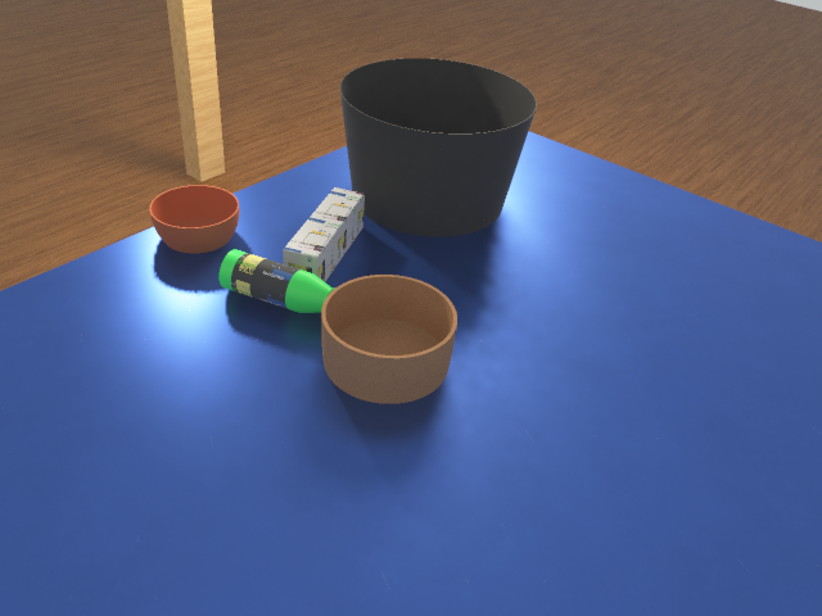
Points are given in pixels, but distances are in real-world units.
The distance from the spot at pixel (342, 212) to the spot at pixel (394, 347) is 205 mm.
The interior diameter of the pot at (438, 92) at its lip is 246 mm.
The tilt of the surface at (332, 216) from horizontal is 0 deg.
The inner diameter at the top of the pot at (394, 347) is 123 mm.
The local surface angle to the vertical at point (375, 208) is 8 deg.
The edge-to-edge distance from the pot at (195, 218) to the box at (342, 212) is 87 mm.
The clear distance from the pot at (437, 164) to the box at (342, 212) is 15 mm.
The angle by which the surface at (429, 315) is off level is 88 deg.
